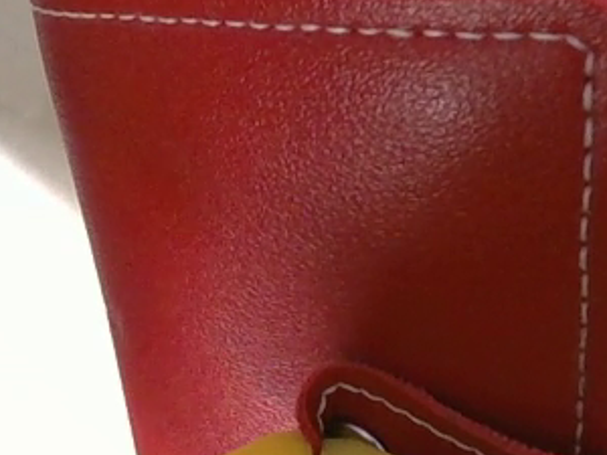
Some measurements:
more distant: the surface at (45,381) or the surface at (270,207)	The surface at (45,381)
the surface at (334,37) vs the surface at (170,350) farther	The surface at (170,350)
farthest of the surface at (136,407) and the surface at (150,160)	The surface at (136,407)
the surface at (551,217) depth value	7.0 centimeters
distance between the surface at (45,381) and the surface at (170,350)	7.1 centimeters
